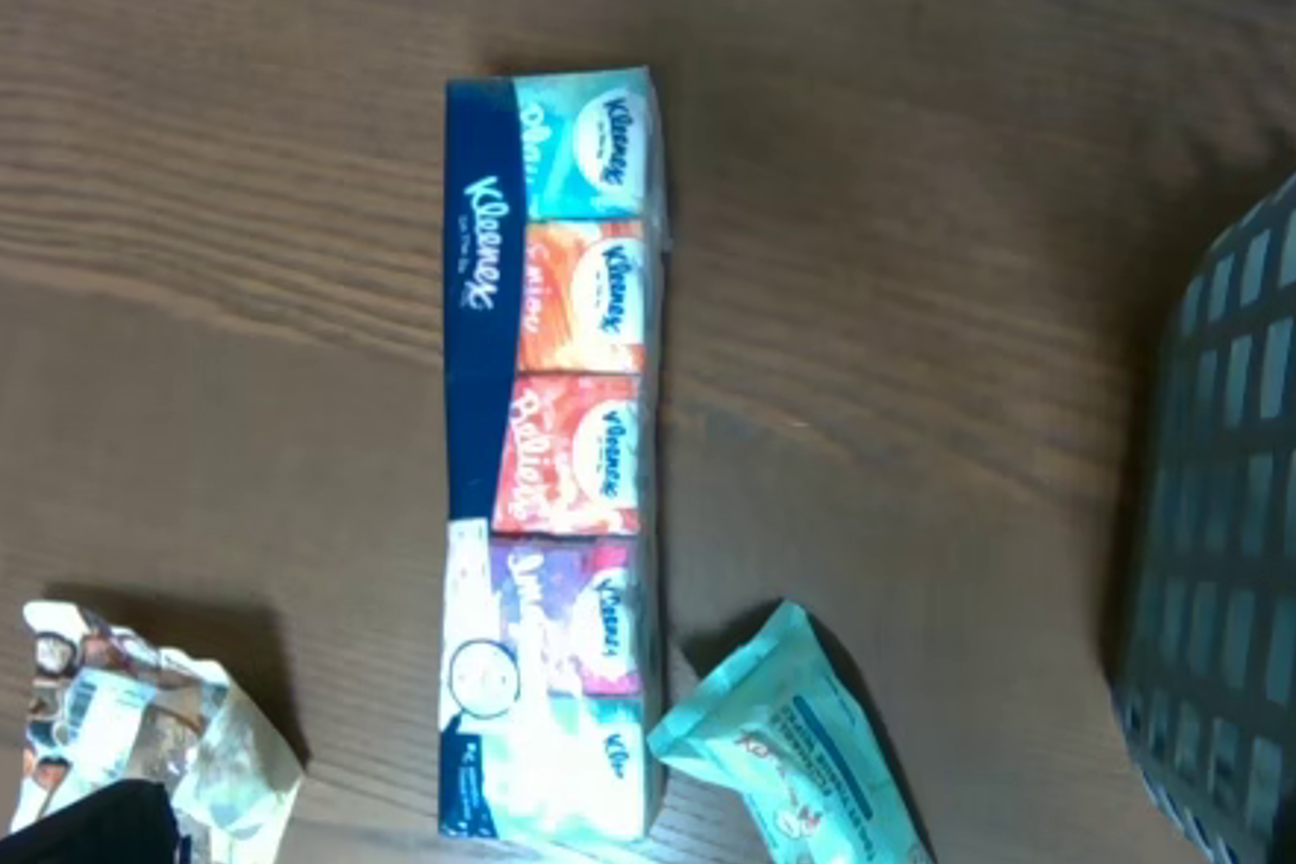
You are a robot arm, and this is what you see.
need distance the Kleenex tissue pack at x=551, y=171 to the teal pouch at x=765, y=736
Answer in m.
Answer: Approximately 0.208 meters.
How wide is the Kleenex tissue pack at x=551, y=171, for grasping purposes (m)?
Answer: Approximately 0.070 meters.
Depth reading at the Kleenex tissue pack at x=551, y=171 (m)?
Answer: Approximately 0.328 meters.
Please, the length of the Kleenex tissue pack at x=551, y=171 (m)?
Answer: Approximately 0.264 meters.
